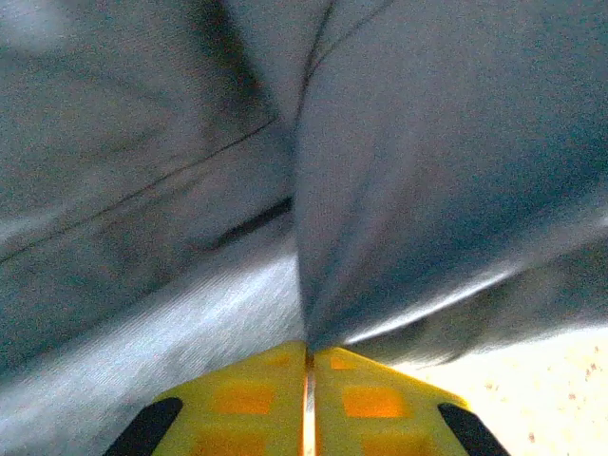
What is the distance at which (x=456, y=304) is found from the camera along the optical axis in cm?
11.6

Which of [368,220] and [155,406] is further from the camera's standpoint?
[368,220]

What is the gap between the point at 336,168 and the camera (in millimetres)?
111

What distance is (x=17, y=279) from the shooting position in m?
0.107

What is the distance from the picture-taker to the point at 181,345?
0.361 feet

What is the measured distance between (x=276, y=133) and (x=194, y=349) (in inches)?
2.84

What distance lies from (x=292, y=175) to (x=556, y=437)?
5.17 inches

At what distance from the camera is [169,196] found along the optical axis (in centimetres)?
11.6

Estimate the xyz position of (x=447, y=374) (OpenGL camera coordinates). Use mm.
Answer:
(50, -51, -128)

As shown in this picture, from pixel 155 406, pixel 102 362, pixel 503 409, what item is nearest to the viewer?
pixel 155 406

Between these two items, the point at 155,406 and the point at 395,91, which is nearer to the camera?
the point at 155,406

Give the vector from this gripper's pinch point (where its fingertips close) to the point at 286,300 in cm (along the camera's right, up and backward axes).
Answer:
(-0.7, 1.2, -2.2)

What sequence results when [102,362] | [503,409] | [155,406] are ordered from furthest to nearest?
[503,409]
[102,362]
[155,406]

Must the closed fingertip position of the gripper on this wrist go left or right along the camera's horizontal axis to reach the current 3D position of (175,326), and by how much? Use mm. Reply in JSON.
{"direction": "left", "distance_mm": 40}

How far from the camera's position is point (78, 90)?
4.21 inches

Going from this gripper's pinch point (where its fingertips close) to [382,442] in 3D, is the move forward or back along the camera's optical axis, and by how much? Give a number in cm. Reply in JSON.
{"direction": "back", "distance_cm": 3.5}

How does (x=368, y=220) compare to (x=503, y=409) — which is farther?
(x=503, y=409)

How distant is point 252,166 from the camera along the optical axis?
0.119 meters

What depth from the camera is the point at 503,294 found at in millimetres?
119

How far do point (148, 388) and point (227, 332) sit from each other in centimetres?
2.8

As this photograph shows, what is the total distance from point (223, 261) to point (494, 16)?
0.117 m

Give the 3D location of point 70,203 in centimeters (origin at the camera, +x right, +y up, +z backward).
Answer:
(-6.9, 0.7, -10.8)

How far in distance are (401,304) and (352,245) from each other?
22 millimetres

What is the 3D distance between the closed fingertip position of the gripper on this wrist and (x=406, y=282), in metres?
0.038

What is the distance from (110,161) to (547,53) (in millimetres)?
141

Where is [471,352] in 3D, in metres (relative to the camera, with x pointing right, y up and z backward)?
(0.057, -0.042, -0.124)

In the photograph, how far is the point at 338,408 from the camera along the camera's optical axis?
6.1 cm
